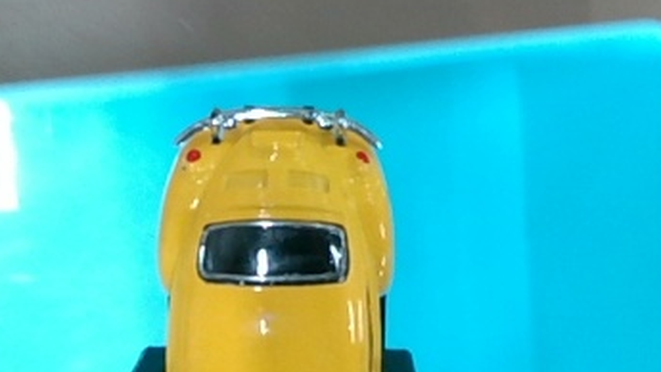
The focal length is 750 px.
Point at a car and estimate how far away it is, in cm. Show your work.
Position in the image: (273, 255)
Edge pixels: (169, 334), (382, 334)
Apparent size = 382 - 169 = 213 px
Physical size ≈ 4.1 cm
Depth = focal length · physical size / apparent size = 750 · 4.1 / 213 = 14.4 cm
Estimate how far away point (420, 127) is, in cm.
33.2
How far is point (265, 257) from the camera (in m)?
0.139
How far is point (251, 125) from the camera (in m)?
0.165
